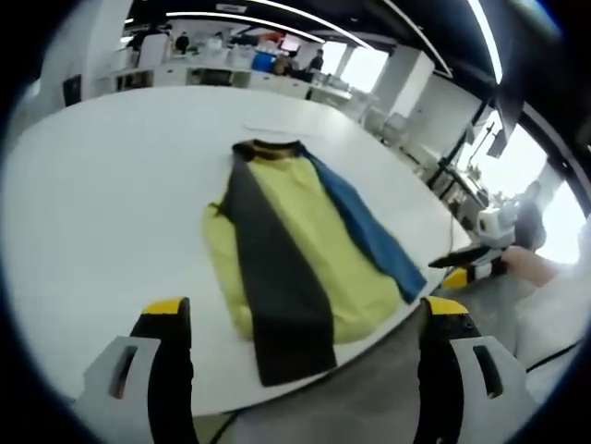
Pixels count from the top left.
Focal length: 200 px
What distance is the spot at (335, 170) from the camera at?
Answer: Close to 50 centimeters.
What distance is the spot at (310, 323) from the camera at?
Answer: Close to 19 centimeters.
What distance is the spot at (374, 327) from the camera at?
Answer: Close to 22 centimeters.
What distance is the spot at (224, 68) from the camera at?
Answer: Close to 166 centimeters.
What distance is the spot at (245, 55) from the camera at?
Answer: Close to 169 centimeters.
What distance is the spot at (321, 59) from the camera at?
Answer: Close to 358 centimeters.
